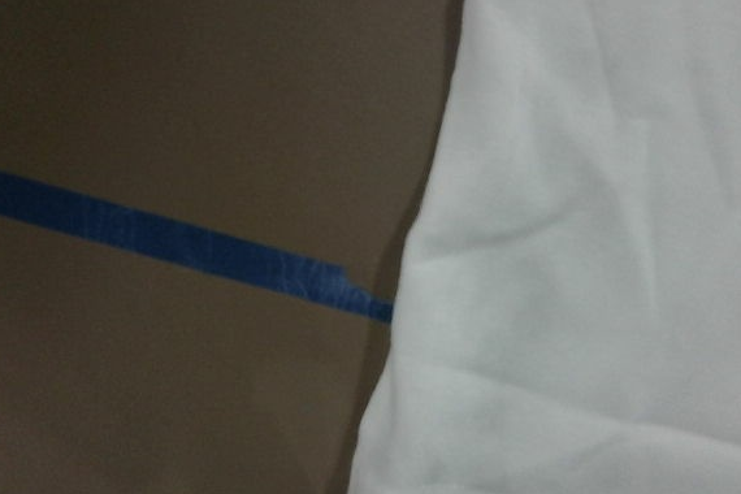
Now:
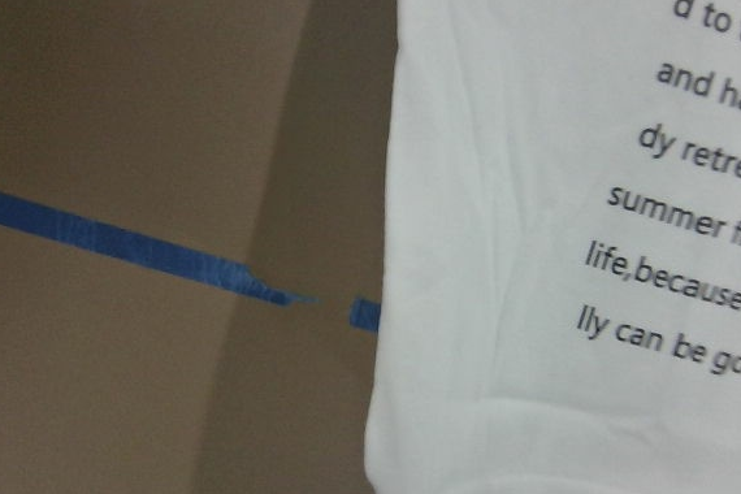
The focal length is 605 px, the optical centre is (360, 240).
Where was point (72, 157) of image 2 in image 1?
[101, 122]
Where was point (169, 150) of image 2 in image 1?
[232, 107]
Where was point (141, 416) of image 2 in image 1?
[203, 477]
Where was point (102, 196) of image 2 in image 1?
[143, 175]
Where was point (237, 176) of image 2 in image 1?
[326, 140]
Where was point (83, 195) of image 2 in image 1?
[118, 174]
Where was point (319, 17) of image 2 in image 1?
out of view
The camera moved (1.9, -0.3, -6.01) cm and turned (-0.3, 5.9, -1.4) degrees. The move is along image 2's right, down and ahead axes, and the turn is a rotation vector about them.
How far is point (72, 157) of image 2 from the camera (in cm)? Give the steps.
Same point in image 1: (101, 122)
Lens distortion: small
Without the rotation = (101, 122) rotated by (0.3, -5.9, 1.4) degrees = (27, 105)
Parallax in y = 105 - 157 = -52 px
Pixels from centre = 105 - 240 = -135 px
Depth = (focal length * move down - pixels from centre * move ahead) / parallax = (605 * (-0.3) - (-135) * (-6.01)) / (-52) = (-181.5 - 811.35) / (-52) = -992.85 / (-52) = 19.1 cm
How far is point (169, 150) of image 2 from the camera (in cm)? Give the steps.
Same point in image 1: (232, 107)
Lens distortion: small
Without the rotation = (232, 107) rotated by (0.3, -5.9, 1.4) degrees = (169, 96)
Parallax in y = 96 - 150 = -54 px
Pixels from centre = 96 - 240 = -144 px
Depth = (focal length * move down - pixels from centre * move ahead) / parallax = (605 * (-0.3) - (-144) * (-6.01)) / (-54) = (-181.5 - 865.44) / (-54) = -1046.94 / (-54) = 19.4 cm
